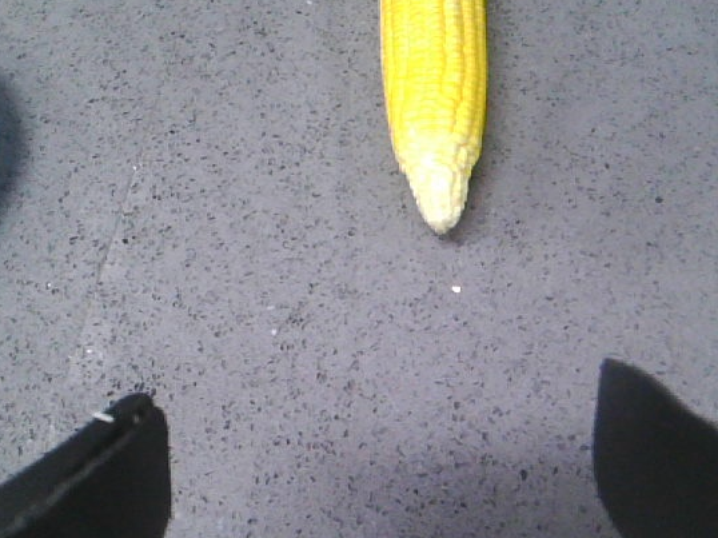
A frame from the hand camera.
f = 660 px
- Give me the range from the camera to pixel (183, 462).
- 24.2 cm.
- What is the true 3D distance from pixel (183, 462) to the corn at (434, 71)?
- 18.3 cm.
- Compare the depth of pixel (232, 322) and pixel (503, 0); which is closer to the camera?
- Pixel (232, 322).
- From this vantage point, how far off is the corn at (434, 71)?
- 27.5 cm.
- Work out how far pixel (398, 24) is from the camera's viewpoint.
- 29.1 cm.
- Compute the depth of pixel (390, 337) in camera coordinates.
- 26.3 cm.
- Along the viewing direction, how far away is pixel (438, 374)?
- 25.6 cm.
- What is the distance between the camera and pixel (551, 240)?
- 28.3 cm.
